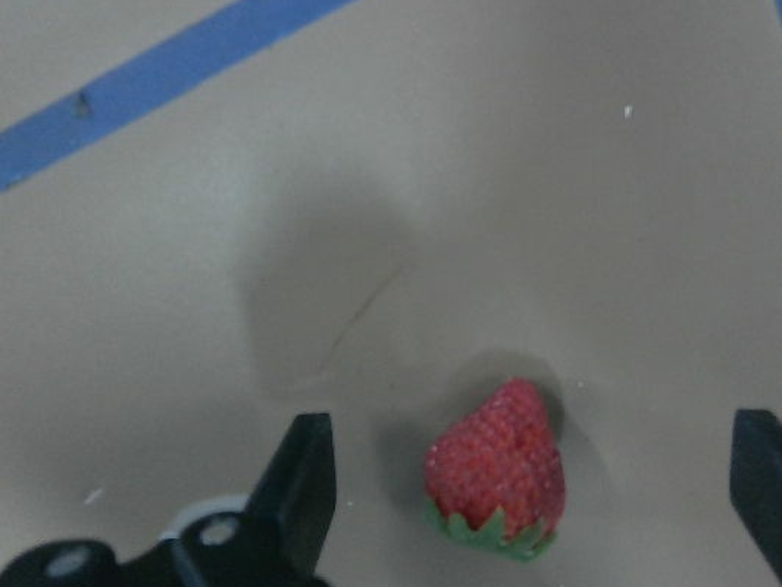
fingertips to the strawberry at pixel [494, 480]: 2.2 centimetres
